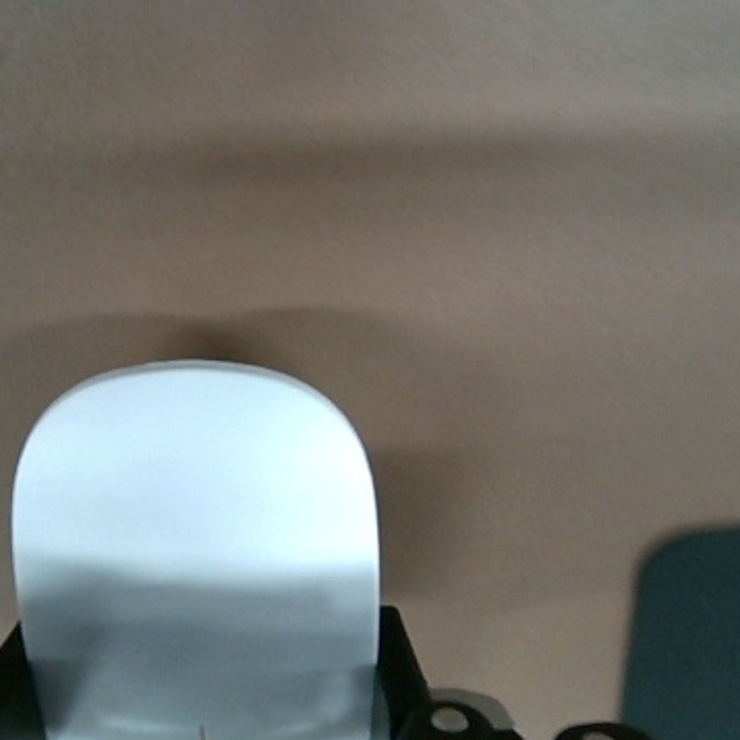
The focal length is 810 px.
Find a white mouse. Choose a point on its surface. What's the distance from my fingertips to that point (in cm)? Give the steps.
Where the fingertips would meet: at (213, 644), depth ≈ 16.4 cm
White mouse: at (195, 508), depth ≈ 12.5 cm
Forward = object depth − fingertip depth = 12.5 − 16.4 = -3.9 cm
Right of the fingertips ≈ 0.0 cm
Down from the fingertips ≈ -3.6 cm
Straight-line distance = √(forward² + right² + down²) = √((-3.9)² + 0.0² + (-3.6)²) = 5.3 cm
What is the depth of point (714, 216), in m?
0.139
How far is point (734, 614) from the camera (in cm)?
18.1
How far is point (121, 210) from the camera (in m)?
0.138
